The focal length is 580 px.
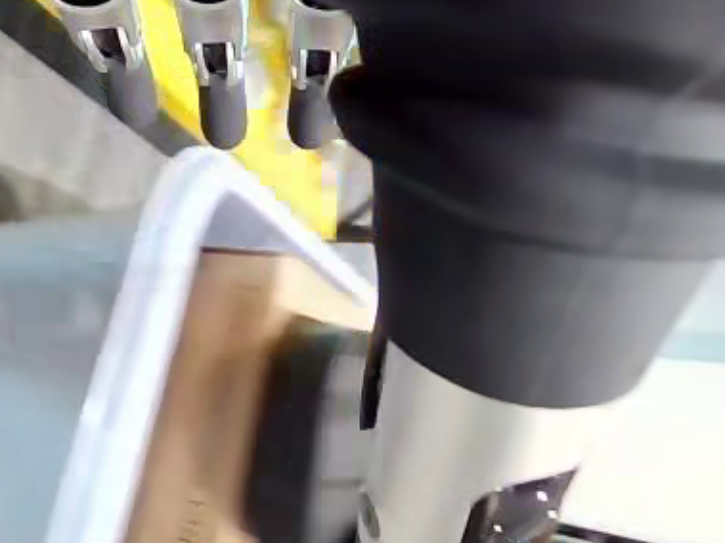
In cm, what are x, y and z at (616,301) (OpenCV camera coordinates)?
(3.2, 0.4, 7.5)

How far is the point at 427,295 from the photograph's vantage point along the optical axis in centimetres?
8.6

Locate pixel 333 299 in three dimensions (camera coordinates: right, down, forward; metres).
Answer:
(-0.017, 0.016, 0.336)

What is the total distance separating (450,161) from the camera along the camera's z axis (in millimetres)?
66

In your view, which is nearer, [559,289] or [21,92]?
[559,289]

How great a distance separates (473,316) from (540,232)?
0.063 feet

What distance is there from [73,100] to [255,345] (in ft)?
2.176

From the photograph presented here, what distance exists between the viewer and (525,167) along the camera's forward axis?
2.48 inches

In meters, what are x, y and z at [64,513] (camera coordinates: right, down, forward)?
(-0.136, 0.109, 0.269)

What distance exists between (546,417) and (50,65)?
0.845 m

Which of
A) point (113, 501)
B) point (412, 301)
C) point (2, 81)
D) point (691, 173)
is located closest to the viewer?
point (691, 173)

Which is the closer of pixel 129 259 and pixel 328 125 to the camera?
pixel 328 125

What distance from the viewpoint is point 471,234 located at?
0.073 m

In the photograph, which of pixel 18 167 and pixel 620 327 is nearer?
pixel 620 327

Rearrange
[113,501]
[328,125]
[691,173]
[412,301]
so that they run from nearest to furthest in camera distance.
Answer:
[691,173] < [412,301] < [328,125] < [113,501]

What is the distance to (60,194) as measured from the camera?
30.79 inches

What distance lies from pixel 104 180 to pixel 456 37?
89.4 centimetres

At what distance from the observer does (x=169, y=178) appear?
0.982ft

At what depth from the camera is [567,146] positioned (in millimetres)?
61

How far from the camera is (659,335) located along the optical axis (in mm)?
86

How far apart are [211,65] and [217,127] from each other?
2.3cm

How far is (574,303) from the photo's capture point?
0.075m

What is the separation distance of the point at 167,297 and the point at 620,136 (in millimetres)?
258
